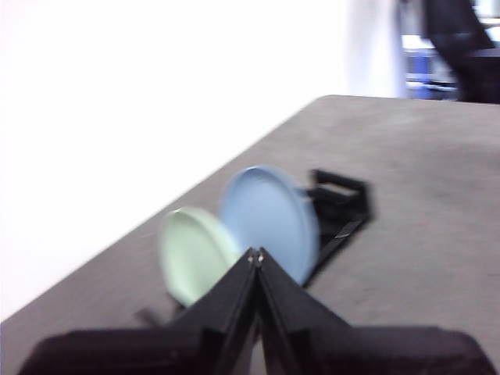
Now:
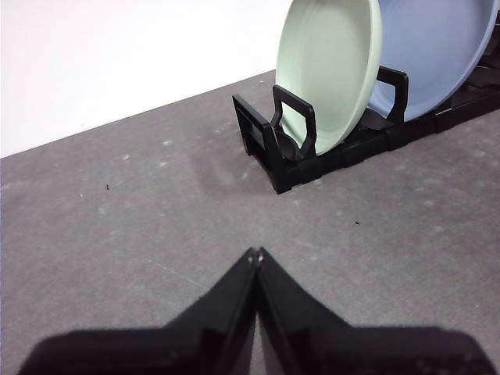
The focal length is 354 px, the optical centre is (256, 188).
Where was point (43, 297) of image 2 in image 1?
out of view
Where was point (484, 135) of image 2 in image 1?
[327, 291]
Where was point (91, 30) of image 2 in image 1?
out of view
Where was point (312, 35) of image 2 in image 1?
[186, 247]
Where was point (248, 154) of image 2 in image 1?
hidden
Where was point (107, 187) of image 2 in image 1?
out of view
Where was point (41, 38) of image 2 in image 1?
out of view
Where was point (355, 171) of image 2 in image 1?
hidden
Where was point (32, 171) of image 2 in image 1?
out of view
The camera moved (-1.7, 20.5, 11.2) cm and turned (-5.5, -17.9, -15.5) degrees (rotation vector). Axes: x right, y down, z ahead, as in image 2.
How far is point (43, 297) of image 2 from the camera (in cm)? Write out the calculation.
In image 1: out of view, so can't triangulate
Depth by eye ≈ 31.4 cm
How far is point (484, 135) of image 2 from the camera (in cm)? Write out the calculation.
In image 1: (327, 291)
Lens distortion: small
With the camera's turn undone = (327, 291) rotated by (5.5, 17.9, 15.5) degrees = (419, 296)
Parallax in y = 296 - 135 = 161 px
Pixels from centre = 296 - 188 = 108 px
Depth = (focal length × move down - pixels from centre × move ahead) / parallax = (354 × 20.5 - 108 × 11.2) / 161 = (7257 - 1209.6) / 161 = 6047.4 / 161 = 37.6 cm
